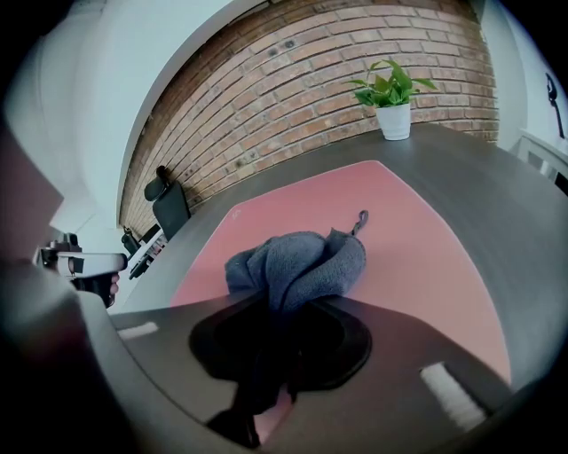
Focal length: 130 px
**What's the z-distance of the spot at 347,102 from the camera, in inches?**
Seen from the camera, the spot at 347,102 lies at a depth of 15 inches.

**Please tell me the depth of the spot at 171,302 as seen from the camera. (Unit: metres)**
The range from the camera to the spot at 171,302 is 0.18 metres.

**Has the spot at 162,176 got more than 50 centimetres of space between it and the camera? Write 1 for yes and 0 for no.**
1

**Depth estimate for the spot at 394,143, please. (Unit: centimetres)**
Along the camera's viewing axis, the spot at 394,143 is 27 centimetres out.

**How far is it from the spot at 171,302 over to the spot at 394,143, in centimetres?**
The spot at 171,302 and the spot at 394,143 sit about 62 centimetres from each other.

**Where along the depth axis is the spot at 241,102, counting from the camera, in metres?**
The spot at 241,102 has a depth from the camera of 0.44 metres.

